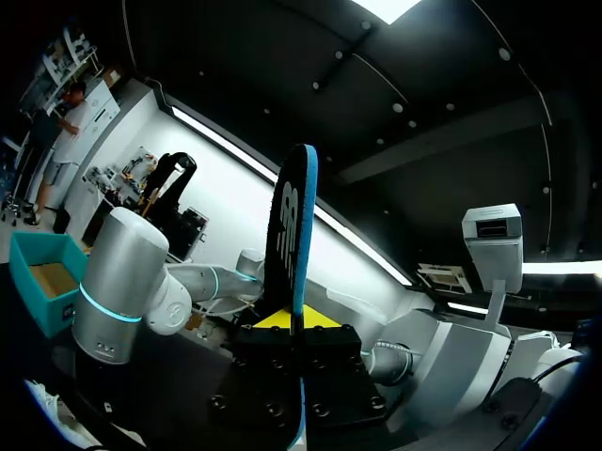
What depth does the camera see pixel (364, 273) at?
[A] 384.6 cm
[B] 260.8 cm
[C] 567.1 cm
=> [A]
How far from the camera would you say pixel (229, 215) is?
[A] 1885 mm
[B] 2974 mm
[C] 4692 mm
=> [B]
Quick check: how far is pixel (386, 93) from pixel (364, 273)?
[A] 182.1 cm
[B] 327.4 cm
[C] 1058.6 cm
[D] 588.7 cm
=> [B]
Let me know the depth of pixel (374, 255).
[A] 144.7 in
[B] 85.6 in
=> [A]
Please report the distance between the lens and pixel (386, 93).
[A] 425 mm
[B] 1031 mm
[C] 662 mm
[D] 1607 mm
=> [D]
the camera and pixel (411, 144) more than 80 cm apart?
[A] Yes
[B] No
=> [A]
